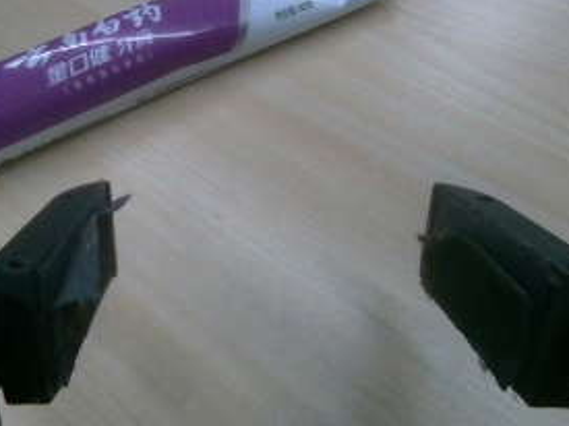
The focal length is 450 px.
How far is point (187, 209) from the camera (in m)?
0.144
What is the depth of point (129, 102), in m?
0.159
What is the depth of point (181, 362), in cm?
12.0
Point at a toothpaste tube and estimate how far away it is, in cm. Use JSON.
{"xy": [94, 71], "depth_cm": 14.5}
